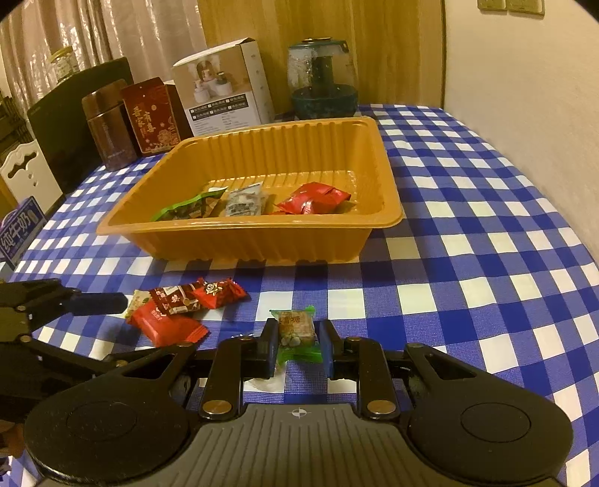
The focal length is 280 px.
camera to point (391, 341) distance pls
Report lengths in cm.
17.7 cm

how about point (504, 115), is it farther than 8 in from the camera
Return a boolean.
true

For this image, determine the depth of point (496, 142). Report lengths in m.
0.354 m

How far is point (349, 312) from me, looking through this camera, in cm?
19.9 cm

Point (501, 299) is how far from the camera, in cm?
18.1 cm

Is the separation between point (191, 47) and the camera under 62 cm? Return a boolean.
false

